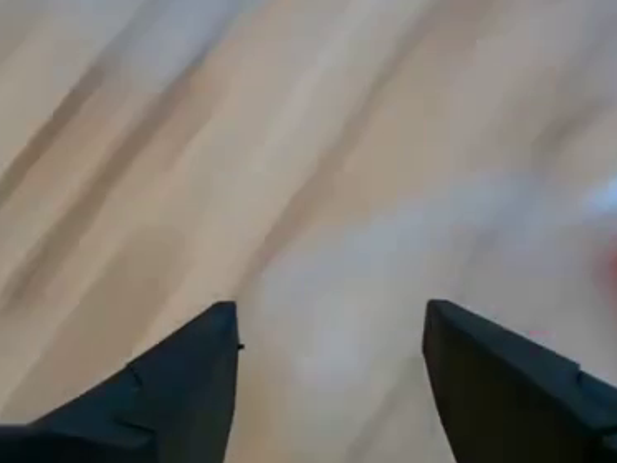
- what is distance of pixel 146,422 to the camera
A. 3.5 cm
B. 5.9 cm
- B
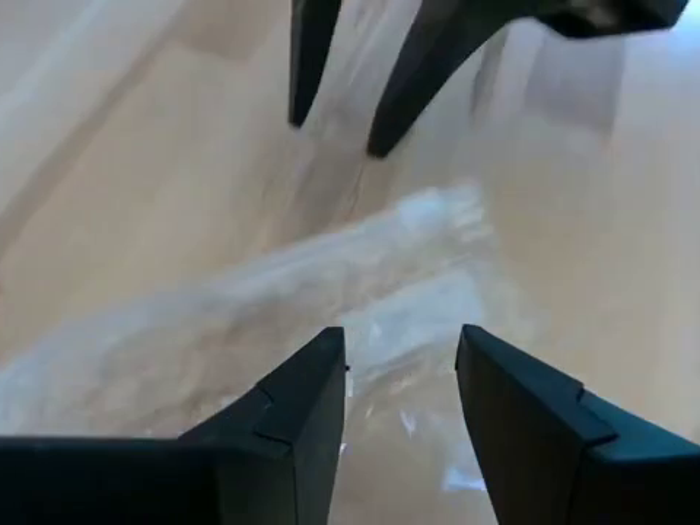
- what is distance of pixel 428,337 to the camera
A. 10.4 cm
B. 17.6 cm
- B
